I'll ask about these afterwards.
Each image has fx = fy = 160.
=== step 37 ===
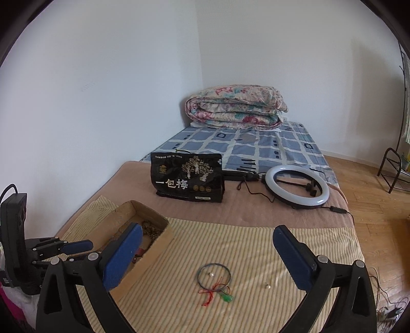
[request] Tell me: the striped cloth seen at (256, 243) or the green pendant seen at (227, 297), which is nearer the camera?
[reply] the green pendant
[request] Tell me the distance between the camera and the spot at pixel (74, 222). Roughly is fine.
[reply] 41 cm
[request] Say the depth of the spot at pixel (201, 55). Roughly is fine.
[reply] 123 cm
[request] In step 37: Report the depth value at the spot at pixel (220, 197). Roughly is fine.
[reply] 47 cm
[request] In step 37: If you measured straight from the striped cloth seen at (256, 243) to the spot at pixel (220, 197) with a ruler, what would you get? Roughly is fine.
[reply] 18 cm
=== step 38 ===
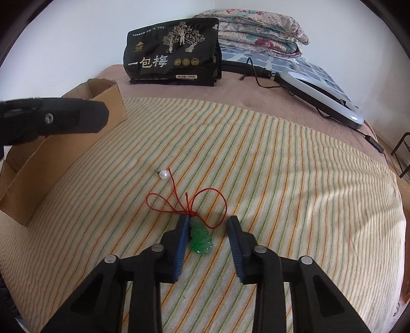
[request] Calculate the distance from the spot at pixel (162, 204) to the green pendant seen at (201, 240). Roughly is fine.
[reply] 5 cm
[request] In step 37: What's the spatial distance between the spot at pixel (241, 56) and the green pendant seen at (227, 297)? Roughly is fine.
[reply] 167 cm
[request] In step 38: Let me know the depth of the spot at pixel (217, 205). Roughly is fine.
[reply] 13 cm
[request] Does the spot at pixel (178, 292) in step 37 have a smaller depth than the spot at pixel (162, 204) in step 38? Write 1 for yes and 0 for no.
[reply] 0
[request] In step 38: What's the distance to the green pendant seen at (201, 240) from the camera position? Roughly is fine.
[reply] 11 cm
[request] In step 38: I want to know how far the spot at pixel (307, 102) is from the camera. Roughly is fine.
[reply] 24 cm
